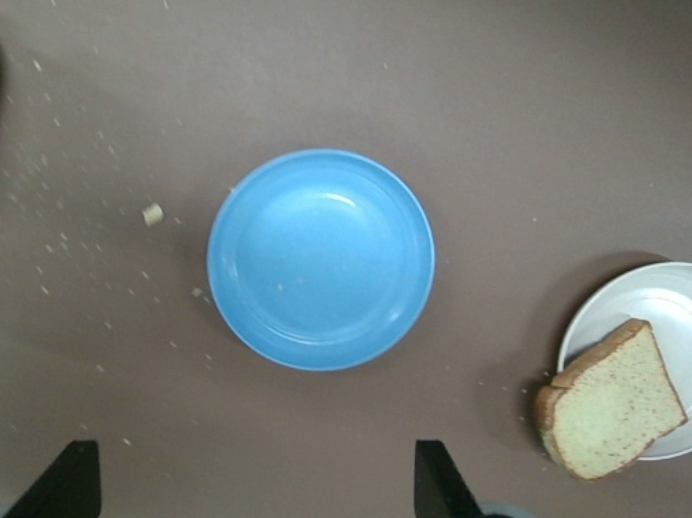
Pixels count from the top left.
What planar move lines the claw up with the blue plate near <321, 258>, no forward motion in meters? Just the number. Count right and up as positive.
(0.036, 0.026)

State whether the slice near <614, 404> appears left or right of the gripper.
right

What's the approach-axis offset to the blue plate near <321, 258> from the fingertips in meters? Just the number.
0.322

Forward distance along the approach axis, fingertips to the slice near <614, 404> in meters? Just the number.
0.309

